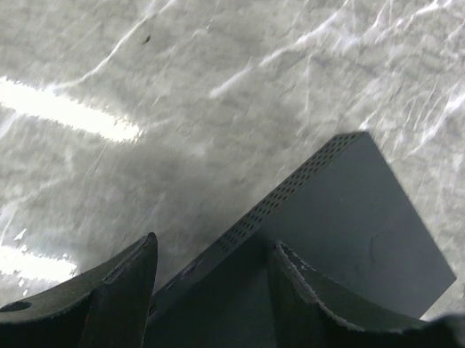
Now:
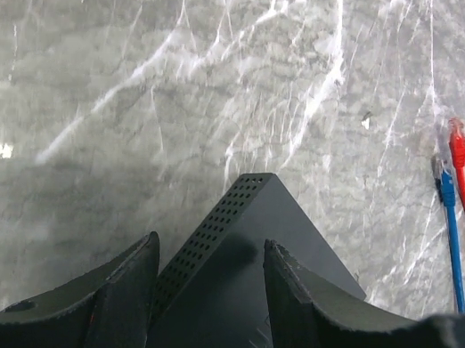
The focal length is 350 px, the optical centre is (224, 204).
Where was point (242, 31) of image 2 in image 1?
[401, 19]
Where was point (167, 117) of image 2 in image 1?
[316, 82]
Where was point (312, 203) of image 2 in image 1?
[432, 196]
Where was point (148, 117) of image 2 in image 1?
[301, 79]
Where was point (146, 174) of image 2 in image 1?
[288, 126]
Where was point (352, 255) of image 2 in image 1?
[463, 263]
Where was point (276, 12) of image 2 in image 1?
[438, 6]
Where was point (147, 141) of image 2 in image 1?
[295, 99]
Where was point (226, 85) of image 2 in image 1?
[374, 66]
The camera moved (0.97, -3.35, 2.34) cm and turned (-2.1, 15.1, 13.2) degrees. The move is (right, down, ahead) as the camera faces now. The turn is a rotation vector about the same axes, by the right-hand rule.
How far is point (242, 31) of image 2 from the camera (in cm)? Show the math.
In image 1: (401, 19)
Lens distortion: small
Without the rotation = (401, 19) rotated by (2.1, -15.1, -13.2) degrees = (256, -7)
Disparity in y = -7 - 31 = -38 px
Pixels from centre = -7 - 204 = -211 px
Depth = (focal length · move down - pixels from centre · move ahead) / disparity = (350 · (-3.35) - (-211) · 2.34) / (-38) = (-1172.5 - (-493.74)) / (-38) = -678.76 / (-38) = 17.9 cm
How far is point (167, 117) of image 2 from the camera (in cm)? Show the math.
In image 1: (316, 82)
Lens distortion: small
Without the rotation = (316, 82) rotated by (2.1, -15.1, -13.2) degrees = (192, 63)
Disparity in y = 63 - 117 = -54 px
Pixels from centre = 63 - 204 = -141 px
Depth = (focal length · move down - pixels from centre · move ahead) / disparity = (350 · (-3.35) - (-141) · 2.34) / (-54) = (-1172.5 - (-329.94)) / (-54) = -842.56 / (-54) = 15.6 cm
